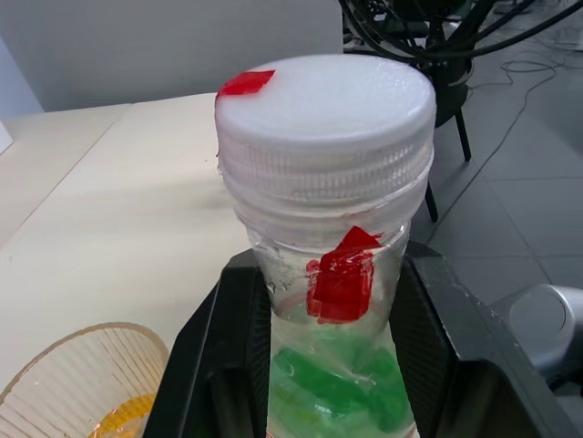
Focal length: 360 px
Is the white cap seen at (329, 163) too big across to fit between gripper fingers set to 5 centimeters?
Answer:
nope
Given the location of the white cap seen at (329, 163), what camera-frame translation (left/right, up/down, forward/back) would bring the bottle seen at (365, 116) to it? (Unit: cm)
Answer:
left: 0.6; down: 0.8; back: 0.3
